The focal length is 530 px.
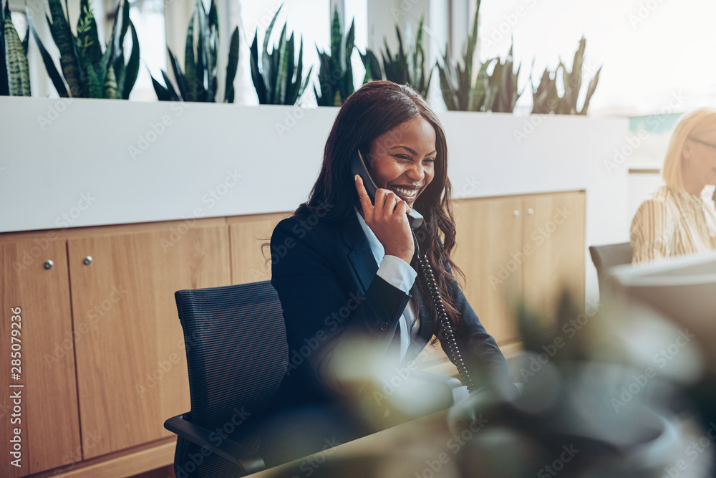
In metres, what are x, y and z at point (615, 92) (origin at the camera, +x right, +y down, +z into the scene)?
(1.71, -0.97, 3.54)

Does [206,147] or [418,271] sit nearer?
[418,271]

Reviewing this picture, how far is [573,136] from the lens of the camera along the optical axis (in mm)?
3146

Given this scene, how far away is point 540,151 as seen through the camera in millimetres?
2998

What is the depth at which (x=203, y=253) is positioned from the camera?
2.07 metres

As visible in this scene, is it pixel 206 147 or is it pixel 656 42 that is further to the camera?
pixel 656 42

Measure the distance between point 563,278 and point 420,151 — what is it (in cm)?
78

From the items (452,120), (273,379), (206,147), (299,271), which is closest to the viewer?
(299,271)

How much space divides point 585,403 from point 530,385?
0.19ft

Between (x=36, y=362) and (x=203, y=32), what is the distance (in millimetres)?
1361

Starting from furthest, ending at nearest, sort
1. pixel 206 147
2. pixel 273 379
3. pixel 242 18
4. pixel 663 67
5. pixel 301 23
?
1. pixel 242 18
2. pixel 301 23
3. pixel 663 67
4. pixel 206 147
5. pixel 273 379

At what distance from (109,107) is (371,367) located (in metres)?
1.41

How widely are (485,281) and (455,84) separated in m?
1.31

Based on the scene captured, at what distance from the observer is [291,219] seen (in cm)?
115

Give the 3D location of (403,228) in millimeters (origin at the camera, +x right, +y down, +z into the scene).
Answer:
(90, -20, 1056)

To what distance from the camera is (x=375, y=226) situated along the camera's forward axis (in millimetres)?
1077

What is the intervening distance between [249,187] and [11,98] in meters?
0.83

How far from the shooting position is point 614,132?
3.37 metres

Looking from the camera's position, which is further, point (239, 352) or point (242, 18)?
point (242, 18)

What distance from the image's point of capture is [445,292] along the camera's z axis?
126 cm

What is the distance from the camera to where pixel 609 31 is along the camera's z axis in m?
3.42

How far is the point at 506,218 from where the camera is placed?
288 cm

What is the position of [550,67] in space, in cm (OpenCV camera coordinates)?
(111, -99, 310)
